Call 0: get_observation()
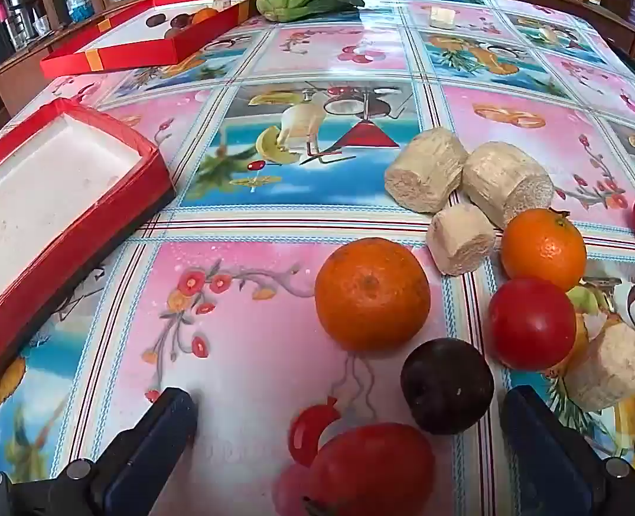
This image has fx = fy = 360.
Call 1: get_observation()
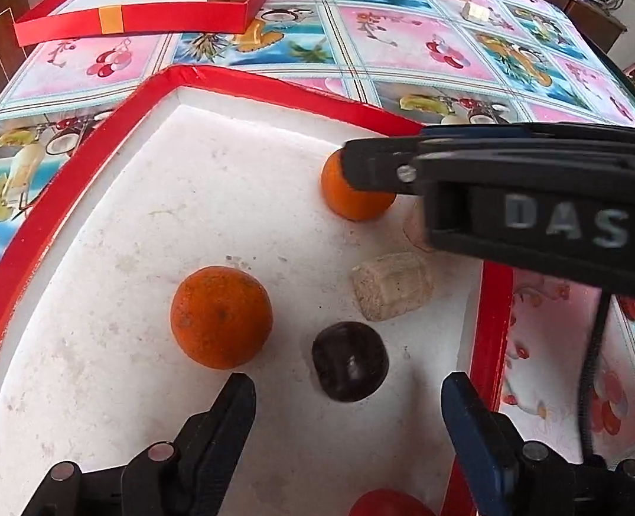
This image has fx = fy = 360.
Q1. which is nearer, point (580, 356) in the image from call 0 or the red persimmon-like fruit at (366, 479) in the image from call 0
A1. the red persimmon-like fruit at (366, 479) in the image from call 0

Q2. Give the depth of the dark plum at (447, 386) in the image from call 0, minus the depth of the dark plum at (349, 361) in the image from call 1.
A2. -29 mm

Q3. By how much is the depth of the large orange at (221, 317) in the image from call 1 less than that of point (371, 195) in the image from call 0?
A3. 53 mm

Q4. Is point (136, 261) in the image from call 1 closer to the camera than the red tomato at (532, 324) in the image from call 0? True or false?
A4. false

